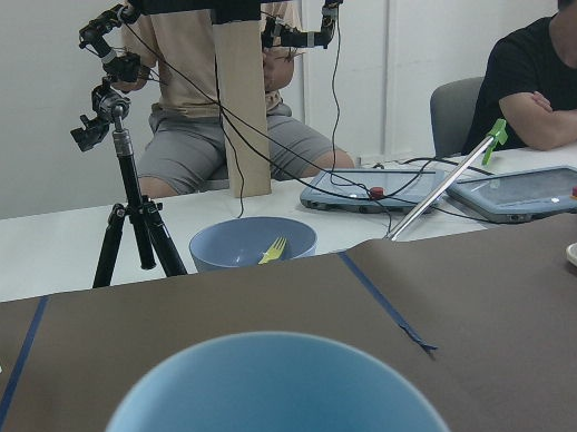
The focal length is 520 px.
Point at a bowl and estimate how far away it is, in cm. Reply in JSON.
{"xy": [236, 242], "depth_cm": 86.9}
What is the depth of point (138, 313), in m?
0.613
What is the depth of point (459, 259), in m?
0.656
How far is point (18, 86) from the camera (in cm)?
224.9
